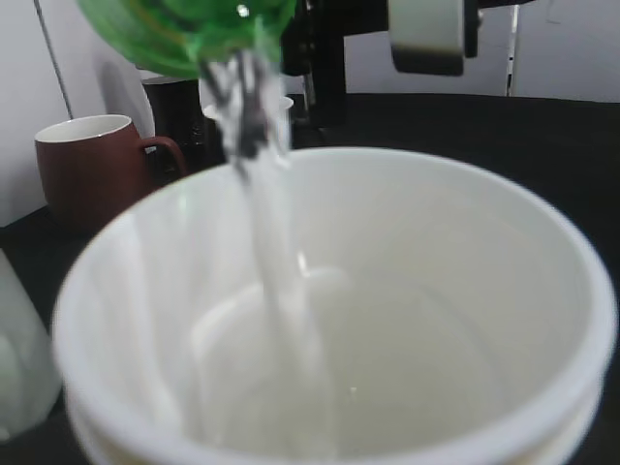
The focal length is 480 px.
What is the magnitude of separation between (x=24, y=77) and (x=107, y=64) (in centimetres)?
9.4

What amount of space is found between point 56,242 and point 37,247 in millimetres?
14

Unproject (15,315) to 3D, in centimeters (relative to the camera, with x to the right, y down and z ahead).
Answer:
(-12.5, 4.2, 20.4)

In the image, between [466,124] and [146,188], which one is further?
[466,124]

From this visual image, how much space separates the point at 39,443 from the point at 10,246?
21.8cm

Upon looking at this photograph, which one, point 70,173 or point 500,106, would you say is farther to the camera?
point 500,106

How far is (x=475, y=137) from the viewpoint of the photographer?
51.0cm

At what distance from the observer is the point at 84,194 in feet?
1.238

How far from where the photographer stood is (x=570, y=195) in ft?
1.234

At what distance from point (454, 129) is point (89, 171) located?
0.378 metres

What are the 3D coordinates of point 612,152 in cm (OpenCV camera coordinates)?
(27.9, -5.9, 44.4)

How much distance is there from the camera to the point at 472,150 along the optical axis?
0.477 metres

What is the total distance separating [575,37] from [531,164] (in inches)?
9.88

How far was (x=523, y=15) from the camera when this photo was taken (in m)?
0.595

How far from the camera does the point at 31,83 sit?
428 mm

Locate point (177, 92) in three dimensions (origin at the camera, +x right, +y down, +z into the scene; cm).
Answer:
(-13.6, -12.7, 49.1)

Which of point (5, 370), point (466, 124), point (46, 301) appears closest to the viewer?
point (5, 370)

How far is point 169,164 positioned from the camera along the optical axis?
49.1 centimetres

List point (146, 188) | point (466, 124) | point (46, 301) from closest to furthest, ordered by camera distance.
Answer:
point (46, 301)
point (146, 188)
point (466, 124)

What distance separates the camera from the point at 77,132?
1.421ft

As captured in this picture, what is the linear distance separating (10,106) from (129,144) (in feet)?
0.373

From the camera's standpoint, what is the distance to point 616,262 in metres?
0.294

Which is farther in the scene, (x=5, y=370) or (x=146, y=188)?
(x=146, y=188)
